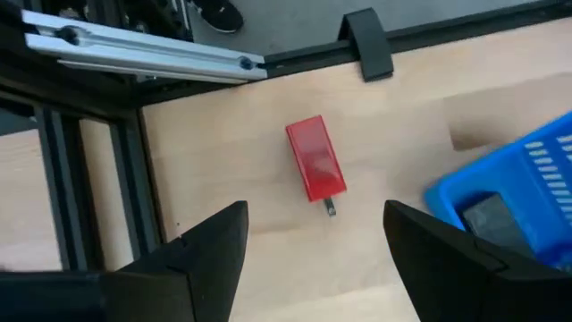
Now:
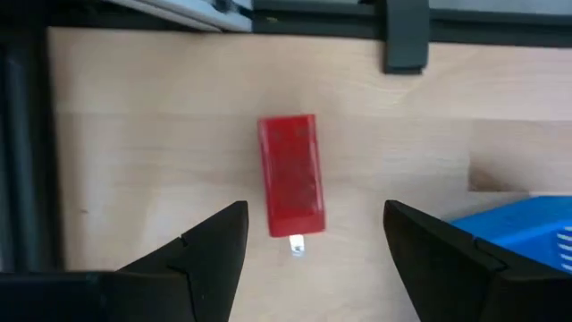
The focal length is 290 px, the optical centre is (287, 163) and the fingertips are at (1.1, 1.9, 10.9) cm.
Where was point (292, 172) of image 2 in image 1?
[315, 154]
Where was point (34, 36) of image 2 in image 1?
[135, 114]
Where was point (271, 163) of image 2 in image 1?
[300, 152]
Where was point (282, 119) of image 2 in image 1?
[300, 122]
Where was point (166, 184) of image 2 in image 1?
[231, 193]
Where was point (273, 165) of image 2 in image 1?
[301, 153]
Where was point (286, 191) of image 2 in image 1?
[312, 168]
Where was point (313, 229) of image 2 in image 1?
[338, 190]
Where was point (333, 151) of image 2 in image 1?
[343, 143]
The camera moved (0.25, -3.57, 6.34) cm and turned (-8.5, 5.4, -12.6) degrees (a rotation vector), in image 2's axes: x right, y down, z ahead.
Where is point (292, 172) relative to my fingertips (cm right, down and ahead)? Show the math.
In image 1: (315, 154)
Lens distortion: small
With the camera's turn undone = (315, 154) rotated by (8.5, -5.4, 12.6) degrees = (294, 114)
Parallax in y = 114 - 172 = -58 px
Pixels from centre = 114 - 163 = -49 px
Depth = (focal length * move down - pixels from centre * move ahead) / parallax = (290 * (-3.57) - (-49) * 6.34) / (-58) = (-1035.3 - (-310.66)) / (-58) = -724.64 / (-58) = 12.5 cm
Right of the camera = (x - centre x) * depth / focal length = (292 - 287) * 12.5 / 290 = 0.2 cm
Down from the camera = (y - centre y) * depth / focal length = (172 - 163) * 12.5 / 290 = 0.4 cm
Offset = (right, down, depth) - fingertips = (0.2, 0.4, 12.5) - (1.1, 1.9, 10.9) = (-0.9, -1.5, 1.6) cm
Between the fingers? no
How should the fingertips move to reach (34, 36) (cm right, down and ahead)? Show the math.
In image 1: (135, 114)
Lens distortion: small
With the camera's turn undone = (135, 114) rotated by (8.5, -5.4, 12.6) degrees = (111, 25)
Parallax in x = 111 - 34 = 77 px
Pixels from centre = 111 - 287 = -176 px
Depth = (focal length * move right - pixels from centre * move ahead) / parallax = (290 * 0.25 - (-176) * 6.34) / 77 = (72.5 - (-1115.84)) / 77 = 1188.34 / 77 = 15.4 cm
Right of the camera ≈ -13.6 cm
Down from the camera ≈ -6.9 cm
Offset = (right, down, depth) - fingertips = (-13.6, -6.9, 15.4) - (1.1, 1.9, 10.9) = (-14.7, -8.8, 4.5) cm
Between the fingers? no
